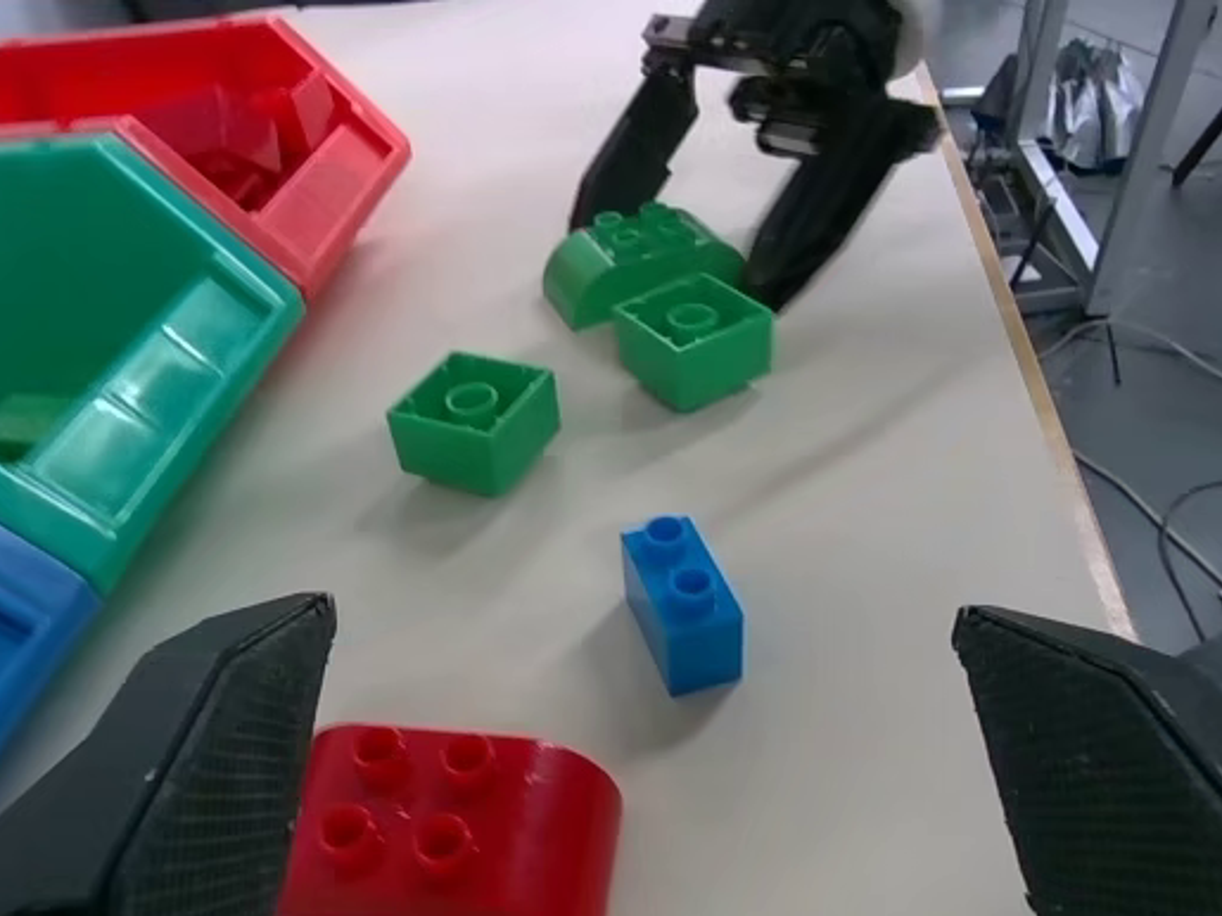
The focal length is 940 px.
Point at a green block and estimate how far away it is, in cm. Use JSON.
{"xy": [478, 421], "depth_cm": 23.1}
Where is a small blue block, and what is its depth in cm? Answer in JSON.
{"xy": [679, 594], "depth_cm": 17.4}
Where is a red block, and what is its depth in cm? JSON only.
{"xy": [442, 841], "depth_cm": 14.4}
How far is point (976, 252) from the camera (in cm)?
28.3
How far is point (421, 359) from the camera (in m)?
0.280
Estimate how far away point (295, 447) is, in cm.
25.4
